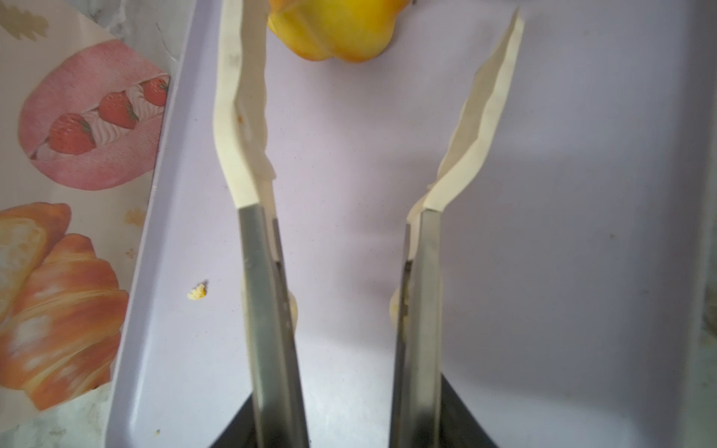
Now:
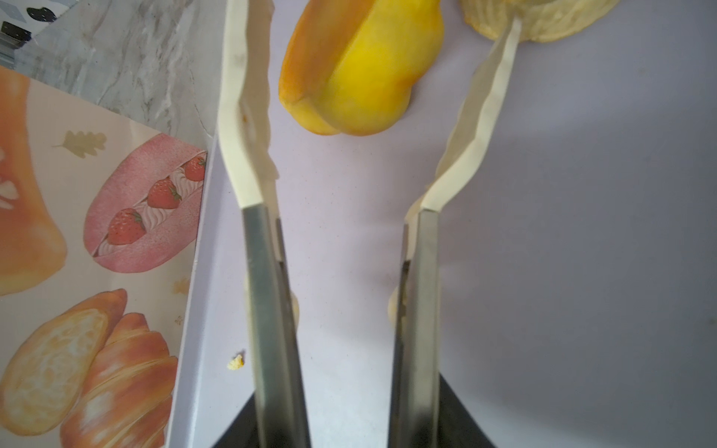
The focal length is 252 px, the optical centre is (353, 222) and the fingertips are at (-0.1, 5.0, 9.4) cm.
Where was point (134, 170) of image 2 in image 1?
[83, 73]
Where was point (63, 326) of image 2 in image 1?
out of view
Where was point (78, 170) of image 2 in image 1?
[12, 52]
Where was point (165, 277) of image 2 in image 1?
[117, 202]
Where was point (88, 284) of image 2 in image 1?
[22, 187]
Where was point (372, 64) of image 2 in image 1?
out of view
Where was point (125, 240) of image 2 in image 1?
[70, 150]
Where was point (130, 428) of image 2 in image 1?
[71, 358]
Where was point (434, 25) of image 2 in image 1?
out of view
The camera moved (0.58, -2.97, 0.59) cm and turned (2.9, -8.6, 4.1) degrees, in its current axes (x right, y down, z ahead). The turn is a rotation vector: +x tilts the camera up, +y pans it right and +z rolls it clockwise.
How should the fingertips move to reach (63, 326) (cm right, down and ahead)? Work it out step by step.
Match in image 1: out of view, so can't triangulate
Estimated depth ≈ 12.9 cm
Right of the camera ≈ -14.9 cm
Down from the camera ≈ 5.0 cm
Offset = (right, down, depth) - fingertips = (-14.9, 5.0, 12.9) - (-0.1, 5.0, 9.4) = (-14.8, 0.0, 3.5) cm
If I closed now, would that point be between the fingertips? no
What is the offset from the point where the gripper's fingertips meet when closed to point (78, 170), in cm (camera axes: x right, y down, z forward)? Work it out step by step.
Match in image 1: (12, 52)
Lens distortion: small, but non-square pixels can throw off triangulation
Estimated depth ≈ 13.3 cm
Right of the camera ≈ -14.6 cm
Down from the camera ≈ -2.6 cm
Offset = (right, down, depth) - fingertips = (-14.6, -2.6, 13.3) - (-0.1, 5.0, 9.4) = (-14.5, -7.6, 3.9) cm
If I closed now, would that point be between the fingertips? no
